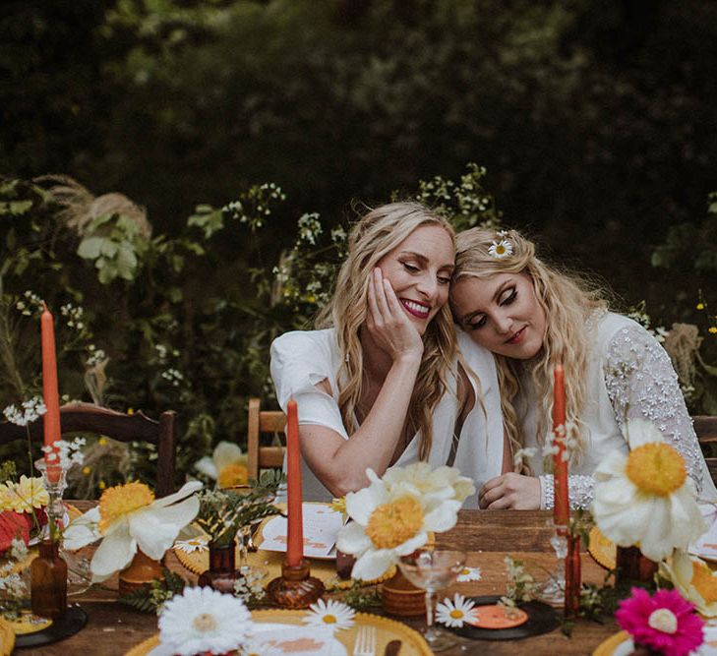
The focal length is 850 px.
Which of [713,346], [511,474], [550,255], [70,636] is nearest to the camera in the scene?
[70,636]

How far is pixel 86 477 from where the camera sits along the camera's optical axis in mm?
3404

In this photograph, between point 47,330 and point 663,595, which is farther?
point 47,330

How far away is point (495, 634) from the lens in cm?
129

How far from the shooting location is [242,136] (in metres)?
5.95

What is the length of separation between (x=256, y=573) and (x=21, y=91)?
312 centimetres

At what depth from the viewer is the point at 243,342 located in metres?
3.52

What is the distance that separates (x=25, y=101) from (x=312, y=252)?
61.1 inches

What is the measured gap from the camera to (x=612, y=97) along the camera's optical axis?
5297 millimetres

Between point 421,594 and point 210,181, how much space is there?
15.6 feet

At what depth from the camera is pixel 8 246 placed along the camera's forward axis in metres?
3.39

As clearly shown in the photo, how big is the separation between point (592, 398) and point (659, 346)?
237 millimetres

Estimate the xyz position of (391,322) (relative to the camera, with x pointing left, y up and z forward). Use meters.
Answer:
(-0.09, 0.02, 2.41)

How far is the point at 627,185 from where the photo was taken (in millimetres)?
5156

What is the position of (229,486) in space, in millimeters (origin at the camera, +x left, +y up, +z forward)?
(473, -581, 3131)

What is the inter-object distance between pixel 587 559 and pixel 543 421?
93 centimetres

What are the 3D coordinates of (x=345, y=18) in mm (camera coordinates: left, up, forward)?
(94, 2267, 6242)

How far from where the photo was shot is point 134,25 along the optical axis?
420 centimetres

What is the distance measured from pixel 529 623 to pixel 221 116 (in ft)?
17.2

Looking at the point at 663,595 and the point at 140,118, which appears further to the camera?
the point at 140,118

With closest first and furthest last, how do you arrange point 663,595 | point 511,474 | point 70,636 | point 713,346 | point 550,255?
point 663,595
point 70,636
point 511,474
point 713,346
point 550,255

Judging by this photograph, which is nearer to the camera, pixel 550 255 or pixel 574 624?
pixel 574 624

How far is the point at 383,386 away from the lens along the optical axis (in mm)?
2445
